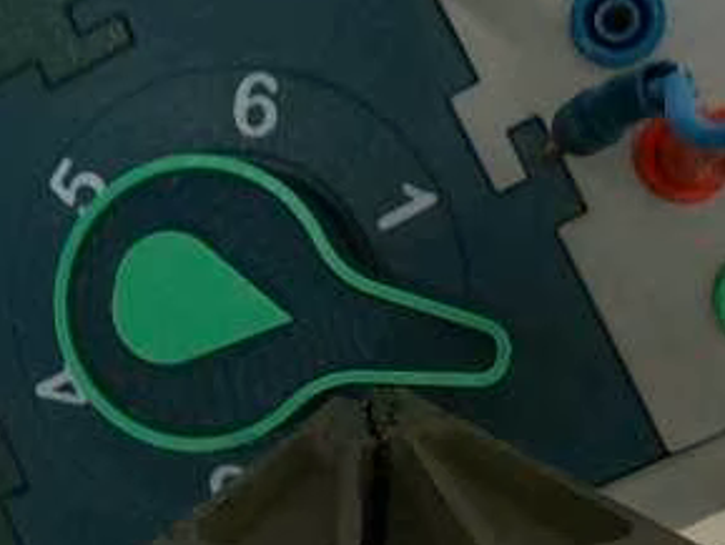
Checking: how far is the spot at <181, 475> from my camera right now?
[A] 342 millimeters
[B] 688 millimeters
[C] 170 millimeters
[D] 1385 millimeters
[C] 170 millimeters
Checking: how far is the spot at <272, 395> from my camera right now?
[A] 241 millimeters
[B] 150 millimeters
[B] 150 millimeters
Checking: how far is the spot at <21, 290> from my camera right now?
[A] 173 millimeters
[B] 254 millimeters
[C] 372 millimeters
[A] 173 millimeters
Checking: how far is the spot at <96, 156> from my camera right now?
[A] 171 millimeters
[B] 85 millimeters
[A] 171 millimeters
